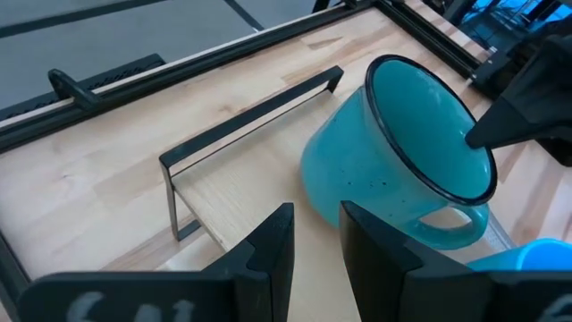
range to the surface at (x=139, y=263): 32.2cm.
nearer the camera, the surface at (x=284, y=210) or the surface at (x=365, y=104): The surface at (x=284, y=210).
depth to the surface at (x=160, y=86): 44.4cm.
sensor-to-surface at (x=71, y=30) distance: 152.9cm.
true distance the surface at (x=139, y=263) to the surface at (x=365, y=104): 29.8cm.
less depth (the surface at (x=251, y=38) vs the surface at (x=60, y=47)): The surface at (x=251, y=38).
